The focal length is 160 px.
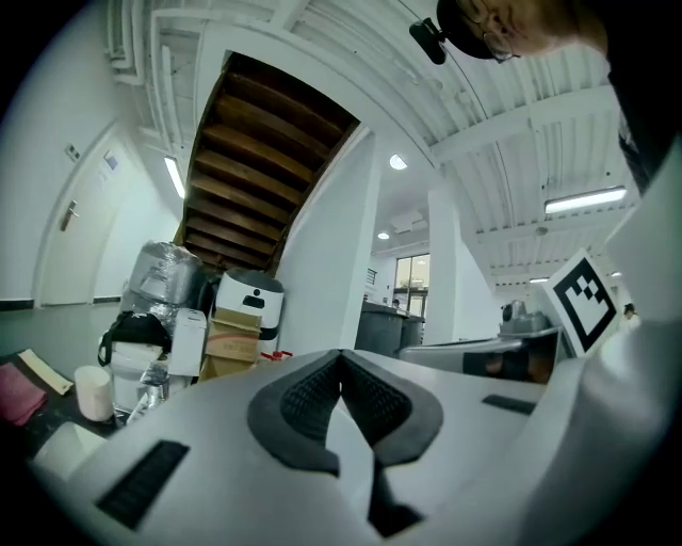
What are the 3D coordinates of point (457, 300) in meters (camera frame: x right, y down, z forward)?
(0.917, 0.230, 1.092)

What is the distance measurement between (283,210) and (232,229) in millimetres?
724

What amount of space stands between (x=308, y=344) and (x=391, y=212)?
5932 mm

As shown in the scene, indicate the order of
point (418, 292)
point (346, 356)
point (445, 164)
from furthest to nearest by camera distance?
point (418, 292) > point (445, 164) > point (346, 356)

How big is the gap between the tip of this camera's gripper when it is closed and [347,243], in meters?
0.845

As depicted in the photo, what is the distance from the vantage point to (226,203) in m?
1.519

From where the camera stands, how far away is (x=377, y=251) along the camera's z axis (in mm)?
6975

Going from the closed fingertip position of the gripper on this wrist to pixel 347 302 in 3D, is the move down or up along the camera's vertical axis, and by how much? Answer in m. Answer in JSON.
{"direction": "down", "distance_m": 0.098}

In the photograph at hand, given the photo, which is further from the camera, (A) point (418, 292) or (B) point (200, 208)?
(A) point (418, 292)

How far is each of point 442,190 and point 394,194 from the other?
3989mm

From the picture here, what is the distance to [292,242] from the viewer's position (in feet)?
6.796

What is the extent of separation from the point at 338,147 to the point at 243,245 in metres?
1.585

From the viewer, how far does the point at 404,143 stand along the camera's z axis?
1.121 meters

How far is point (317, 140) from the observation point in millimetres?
1269

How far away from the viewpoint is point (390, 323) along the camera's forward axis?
3.637 ft

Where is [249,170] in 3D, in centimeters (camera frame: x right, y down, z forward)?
(-89.5, -99.6, 131.4)

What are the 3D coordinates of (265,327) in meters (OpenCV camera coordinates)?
(-0.571, 0.437, 1.129)

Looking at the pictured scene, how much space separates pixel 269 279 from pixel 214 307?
0.473 meters

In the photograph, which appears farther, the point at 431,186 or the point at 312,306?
the point at 431,186

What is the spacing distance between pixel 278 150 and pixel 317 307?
1.486 meters

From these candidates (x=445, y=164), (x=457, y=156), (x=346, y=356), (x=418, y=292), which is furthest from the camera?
(x=418, y=292)

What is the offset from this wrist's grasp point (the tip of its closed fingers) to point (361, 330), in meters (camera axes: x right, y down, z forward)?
(0.130, 0.336, 0.906)

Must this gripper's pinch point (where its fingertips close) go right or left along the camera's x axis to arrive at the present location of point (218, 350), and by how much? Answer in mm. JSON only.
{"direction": "left", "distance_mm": 717}

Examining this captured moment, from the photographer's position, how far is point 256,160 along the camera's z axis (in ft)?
4.143

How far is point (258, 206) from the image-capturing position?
158.6 cm

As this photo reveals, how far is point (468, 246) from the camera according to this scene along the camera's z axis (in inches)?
103.34

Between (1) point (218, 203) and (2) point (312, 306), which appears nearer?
(2) point (312, 306)
